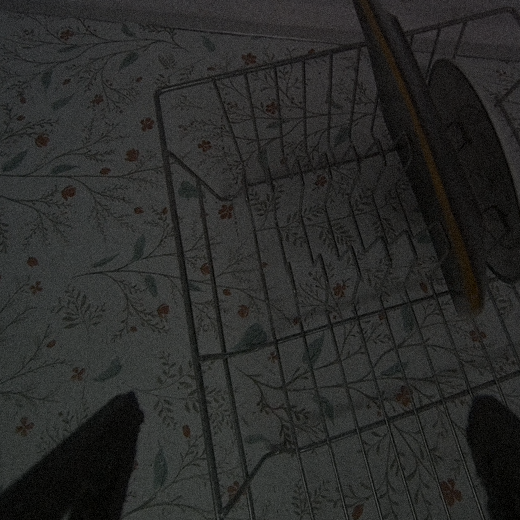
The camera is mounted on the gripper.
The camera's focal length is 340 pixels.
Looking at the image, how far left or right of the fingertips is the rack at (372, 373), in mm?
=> right 63 mm
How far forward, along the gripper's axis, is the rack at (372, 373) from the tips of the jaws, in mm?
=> 162 mm
